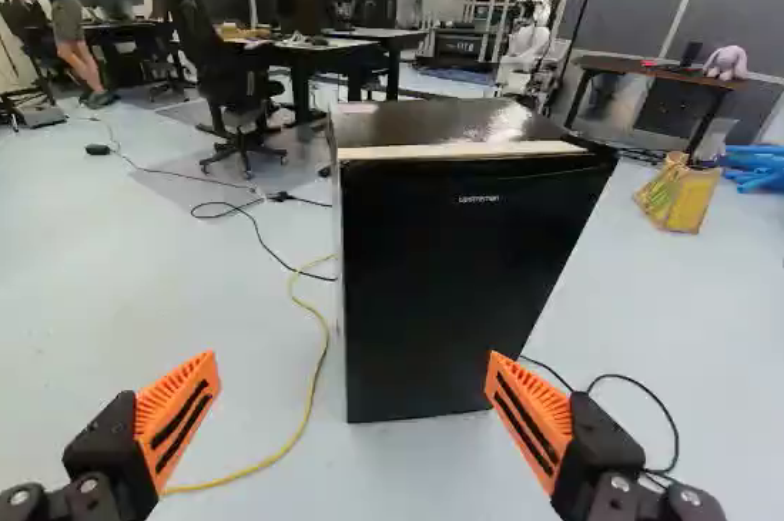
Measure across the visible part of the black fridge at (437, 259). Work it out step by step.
Real size: about 46.4 cm
Endpoints: (339, 263), (568, 255)
Size in the image = sqrt((568 - 339)^2 + (263 - 255)^2) = 229 px
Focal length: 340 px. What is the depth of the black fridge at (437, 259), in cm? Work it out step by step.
Distance = focal length * real size / size in the image = 340 * 46.4 / 229 = 68.9 cm
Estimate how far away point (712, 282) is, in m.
1.57
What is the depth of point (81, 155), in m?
2.83
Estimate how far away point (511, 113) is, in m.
0.76
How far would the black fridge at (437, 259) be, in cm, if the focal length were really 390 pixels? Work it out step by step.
Distance = focal length * real size / size in the image = 390 * 46.4 / 229 = 79.0 cm
